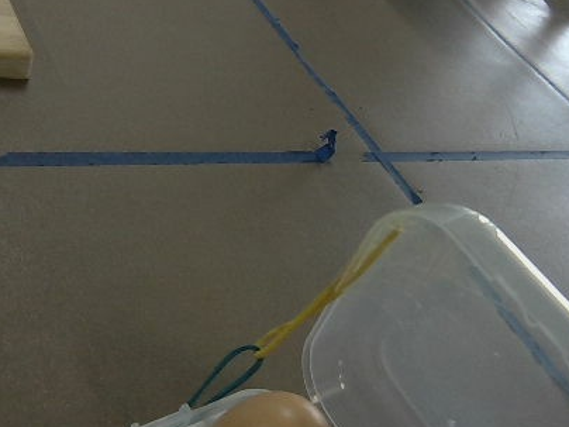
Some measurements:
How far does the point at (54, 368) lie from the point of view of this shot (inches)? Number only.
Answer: 9.8
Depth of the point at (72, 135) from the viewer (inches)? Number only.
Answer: 13.8
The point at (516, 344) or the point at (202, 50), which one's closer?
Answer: point at (516, 344)
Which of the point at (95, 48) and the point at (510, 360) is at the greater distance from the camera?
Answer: point at (95, 48)
